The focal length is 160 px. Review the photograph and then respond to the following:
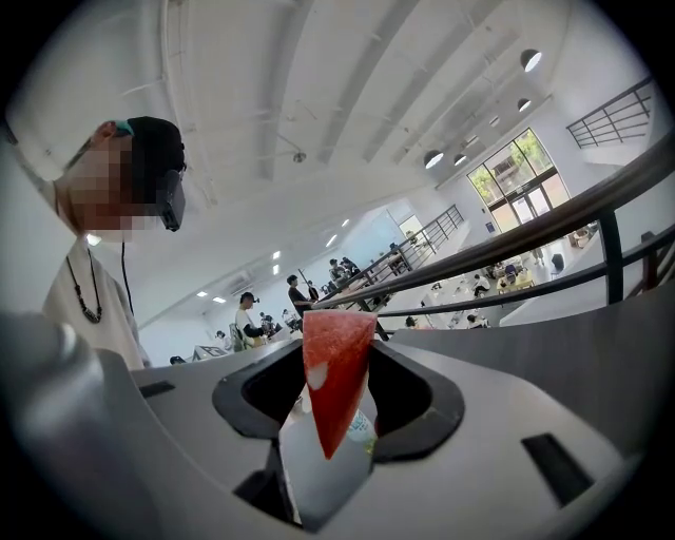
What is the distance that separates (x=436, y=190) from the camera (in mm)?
5329

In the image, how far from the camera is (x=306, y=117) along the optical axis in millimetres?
1949

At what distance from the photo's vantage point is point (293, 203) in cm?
296.2

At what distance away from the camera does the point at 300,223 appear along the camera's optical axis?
294.8 centimetres

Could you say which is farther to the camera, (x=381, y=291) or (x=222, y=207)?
(x=222, y=207)

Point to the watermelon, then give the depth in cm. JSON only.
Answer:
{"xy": [335, 379], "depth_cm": 7.5}

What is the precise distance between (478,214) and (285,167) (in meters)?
6.411

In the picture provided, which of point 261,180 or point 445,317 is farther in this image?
point 445,317

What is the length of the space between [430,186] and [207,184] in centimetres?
664.8

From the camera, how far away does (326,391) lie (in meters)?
0.074

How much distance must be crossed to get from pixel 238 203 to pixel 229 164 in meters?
0.751

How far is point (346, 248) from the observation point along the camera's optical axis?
6.606 meters

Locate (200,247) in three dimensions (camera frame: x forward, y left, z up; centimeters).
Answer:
(210.5, 219.6, 28.8)

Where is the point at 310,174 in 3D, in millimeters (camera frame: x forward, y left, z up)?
(3261, 605, 2019)

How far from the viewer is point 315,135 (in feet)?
8.040

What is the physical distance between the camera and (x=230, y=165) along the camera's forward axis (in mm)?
1904

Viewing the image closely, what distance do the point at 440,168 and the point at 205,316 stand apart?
10.824 meters
